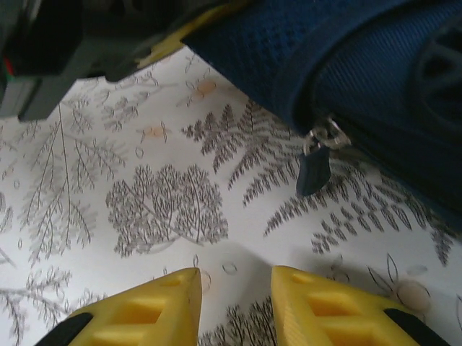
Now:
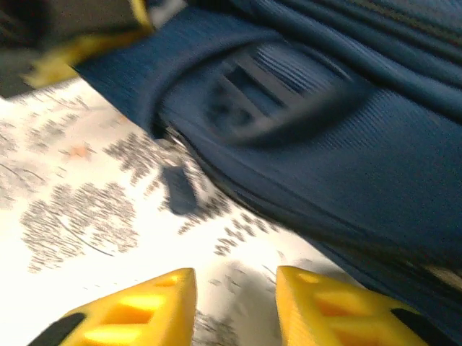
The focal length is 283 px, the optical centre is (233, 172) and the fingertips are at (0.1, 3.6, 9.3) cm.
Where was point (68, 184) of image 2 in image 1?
[148, 165]
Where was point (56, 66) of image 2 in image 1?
[168, 44]
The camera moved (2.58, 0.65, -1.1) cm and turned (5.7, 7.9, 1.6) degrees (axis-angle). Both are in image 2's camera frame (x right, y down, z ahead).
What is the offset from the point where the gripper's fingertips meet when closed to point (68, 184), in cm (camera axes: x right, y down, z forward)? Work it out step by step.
Same point in image 1: (148, 165)
Lens distortion: small
Without the rotation = (148, 165) rotated by (-5.7, -7.9, -1.6) degrees = (103, 197)
Shift in x = 103 - 68 = 35 px
Pixels from centre = 103 - 233 = -130 px
Depth = (focal length * move right - pixels from centre * move ahead) / shift = (283 * 2.58 - (-130) * (-1.1)) / 35 = (730.14 - 143) / 35 = 587.14 / 35 = 16.8 cm
Right of the camera = (x - centre x) * depth / focal length = (68 - 233) * 16.8 / 283 = -9.8 cm
Down from the camera = (y - centre y) * depth / focal length = (184 - 172) * 16.8 / 283 = 0.7 cm
Offset = (right, down, depth) - fingertips = (-9.8, 0.7, 16.8) - (0.1, 3.6, 9.3) = (-9.9, -2.9, 7.5) cm
Would the fingertips close on that exact spot? no
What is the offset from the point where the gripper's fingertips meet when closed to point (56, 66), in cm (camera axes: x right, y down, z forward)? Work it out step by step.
Same point in image 1: (168, 44)
Lens distortion: small
Without the rotation = (168, 44) rotated by (-5.7, -7.9, -1.6) degrees = (126, 74)
Shift in x = 126 - 56 = 70 px
Pixels from centre = 126 - 233 = -107 px
Depth = (focal length * move right - pixels from centre * move ahead) / shift = (283 * 2.58 - (-107) * (-1.1)) / 70 = (730.14 - 117.7) / 70 = 612.44 / 70 = 8.7 cm
Right of the camera = (x - centre x) * depth / focal length = (56 - 233) * 8.7 / 283 = -5.4 cm
Down from the camera = (y - centre y) * depth / focal length = (66 - 172) * 8.7 / 283 = -3.3 cm
Offset = (right, down, depth) - fingertips = (-5.4, -3.3, 8.7) - (0.1, 3.6, 9.3) = (-5.5, -6.9, -0.6) cm
Would the fingertips close on that exact spot? no
